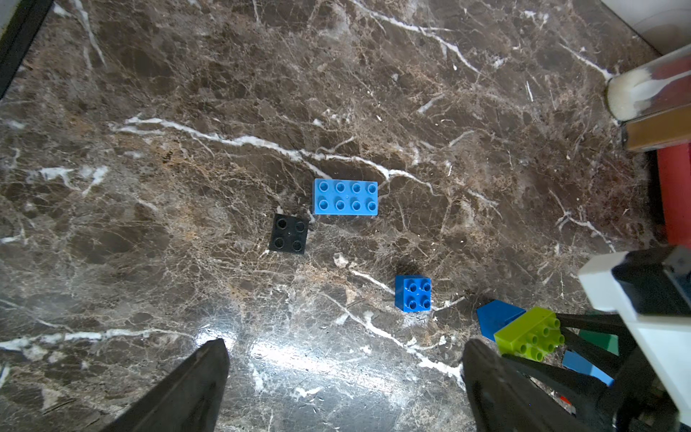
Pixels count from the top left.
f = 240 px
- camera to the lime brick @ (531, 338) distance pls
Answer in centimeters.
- ~23.0 centimeters.
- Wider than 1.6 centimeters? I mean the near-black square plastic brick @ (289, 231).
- Yes.
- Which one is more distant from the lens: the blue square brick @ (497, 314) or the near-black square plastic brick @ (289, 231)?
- The blue square brick.
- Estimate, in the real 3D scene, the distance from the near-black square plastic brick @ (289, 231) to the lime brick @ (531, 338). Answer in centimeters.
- ~24.8 centimeters.
